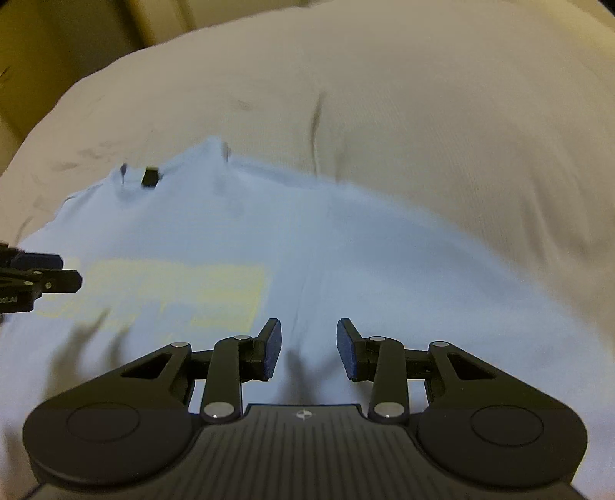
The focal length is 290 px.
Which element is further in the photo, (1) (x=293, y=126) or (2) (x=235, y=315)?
(1) (x=293, y=126)

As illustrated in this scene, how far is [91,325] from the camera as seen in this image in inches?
9.42

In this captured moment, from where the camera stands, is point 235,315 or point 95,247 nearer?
point 235,315

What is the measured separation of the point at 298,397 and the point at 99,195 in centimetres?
39.4

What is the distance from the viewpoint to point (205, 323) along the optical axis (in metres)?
0.222

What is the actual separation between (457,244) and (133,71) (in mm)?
1025

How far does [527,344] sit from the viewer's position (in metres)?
0.167

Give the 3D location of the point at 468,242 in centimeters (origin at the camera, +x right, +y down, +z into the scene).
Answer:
(14.1, -2.0, 22.1)

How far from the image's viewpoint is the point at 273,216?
0.867ft

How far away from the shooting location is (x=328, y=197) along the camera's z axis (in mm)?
265

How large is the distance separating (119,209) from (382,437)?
1.273 ft

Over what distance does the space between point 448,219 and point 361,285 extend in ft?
0.358

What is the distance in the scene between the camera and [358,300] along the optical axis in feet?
0.696

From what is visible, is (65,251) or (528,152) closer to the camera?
(528,152)

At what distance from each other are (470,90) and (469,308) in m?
0.289

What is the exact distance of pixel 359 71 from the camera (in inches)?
14.67

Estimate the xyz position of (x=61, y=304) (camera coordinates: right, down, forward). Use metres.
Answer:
(-0.300, 0.047, 0.257)

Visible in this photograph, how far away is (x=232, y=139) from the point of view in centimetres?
35.2

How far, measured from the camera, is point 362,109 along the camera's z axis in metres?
0.327

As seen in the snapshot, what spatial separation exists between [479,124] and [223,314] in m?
0.335

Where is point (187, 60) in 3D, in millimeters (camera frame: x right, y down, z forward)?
(-319, -550, 581)
